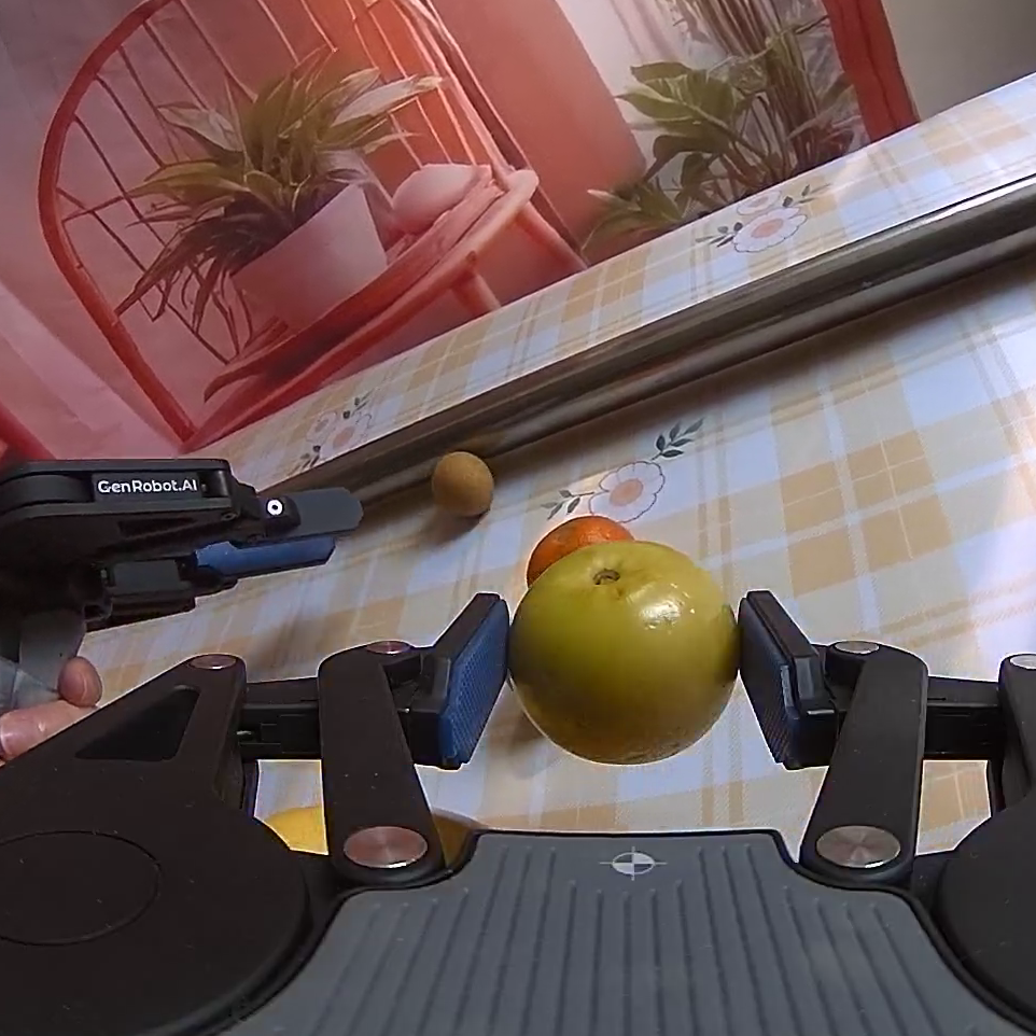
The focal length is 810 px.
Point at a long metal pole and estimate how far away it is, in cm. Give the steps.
Location: (932, 251)
Endpoints: (891, 228), (917, 296)
Size in the image = √((917 - 891)² + (296 - 228)²) = 73 px
Physical size ≈ 2.9 cm
Depth = focal length · physical size / size in the image = 810 · 2.9 / 73 = 32.2 cm
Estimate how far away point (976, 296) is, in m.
0.30
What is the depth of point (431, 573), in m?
0.35
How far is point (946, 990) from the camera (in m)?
0.04
